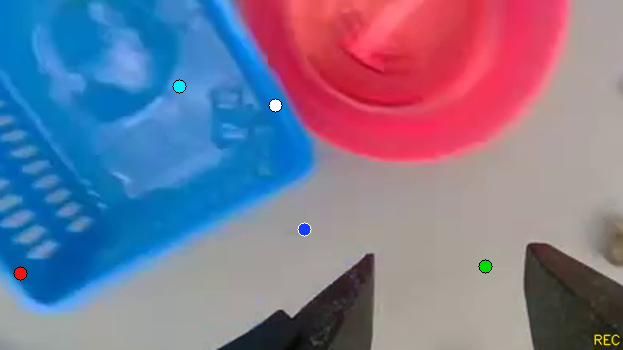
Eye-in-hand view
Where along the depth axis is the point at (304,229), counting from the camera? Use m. 0.248m
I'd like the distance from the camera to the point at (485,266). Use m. 0.254m
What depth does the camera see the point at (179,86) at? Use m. 0.231m
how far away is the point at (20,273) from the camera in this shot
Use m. 0.193m
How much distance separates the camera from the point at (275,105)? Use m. 0.180m
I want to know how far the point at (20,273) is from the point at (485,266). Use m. 0.196m
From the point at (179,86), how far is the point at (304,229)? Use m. 0.083m
